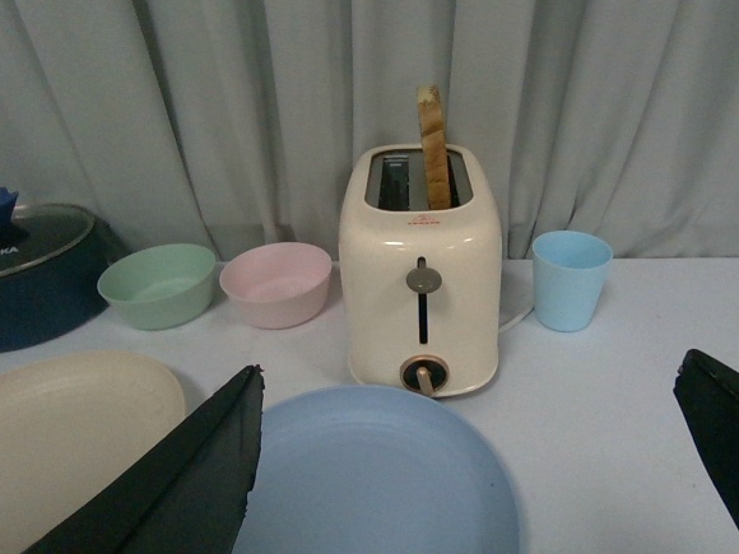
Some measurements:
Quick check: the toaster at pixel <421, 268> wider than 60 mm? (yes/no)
Yes.
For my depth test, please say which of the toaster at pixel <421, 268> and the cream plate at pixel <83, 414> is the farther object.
cream plate
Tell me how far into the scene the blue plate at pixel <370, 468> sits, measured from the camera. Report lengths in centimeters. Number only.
37.1
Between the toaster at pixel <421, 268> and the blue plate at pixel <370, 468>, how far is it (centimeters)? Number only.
15.3
